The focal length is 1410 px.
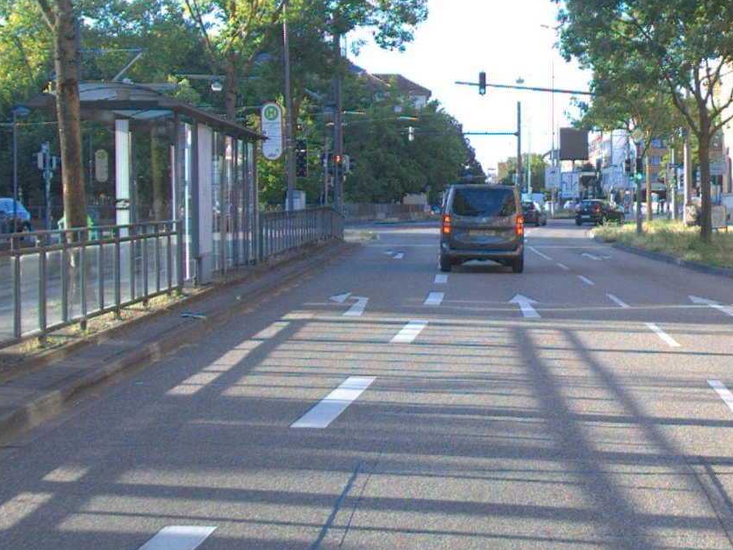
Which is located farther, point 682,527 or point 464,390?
point 464,390

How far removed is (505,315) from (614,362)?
574 centimetres

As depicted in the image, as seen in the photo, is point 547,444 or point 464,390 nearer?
point 547,444

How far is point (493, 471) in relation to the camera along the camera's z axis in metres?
8.23

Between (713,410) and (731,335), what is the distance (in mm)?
6334

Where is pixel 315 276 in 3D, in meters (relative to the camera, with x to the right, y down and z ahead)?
(-1.05, 0.02, 30.38)

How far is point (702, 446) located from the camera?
29.8 ft

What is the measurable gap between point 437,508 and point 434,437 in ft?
7.04

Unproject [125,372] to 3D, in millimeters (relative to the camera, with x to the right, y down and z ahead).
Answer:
(-2103, 808, 12899)

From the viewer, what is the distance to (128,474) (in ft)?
27.4

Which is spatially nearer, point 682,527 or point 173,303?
point 682,527

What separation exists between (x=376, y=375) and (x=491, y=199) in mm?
17942

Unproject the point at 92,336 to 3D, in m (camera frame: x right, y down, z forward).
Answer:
(-2.61, 0.55, 14.14)

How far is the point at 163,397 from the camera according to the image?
38.3 feet

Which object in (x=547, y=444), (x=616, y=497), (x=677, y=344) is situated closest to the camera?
(x=616, y=497)

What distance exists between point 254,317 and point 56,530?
12430 mm

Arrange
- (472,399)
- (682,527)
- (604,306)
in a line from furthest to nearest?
1. (604,306)
2. (472,399)
3. (682,527)

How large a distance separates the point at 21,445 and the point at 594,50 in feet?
101

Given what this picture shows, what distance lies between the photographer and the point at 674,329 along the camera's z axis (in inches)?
690

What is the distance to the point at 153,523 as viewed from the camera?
708 cm

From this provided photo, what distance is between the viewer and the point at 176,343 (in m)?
15.3

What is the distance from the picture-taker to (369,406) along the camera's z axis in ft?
36.2

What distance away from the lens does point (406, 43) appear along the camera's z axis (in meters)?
42.4
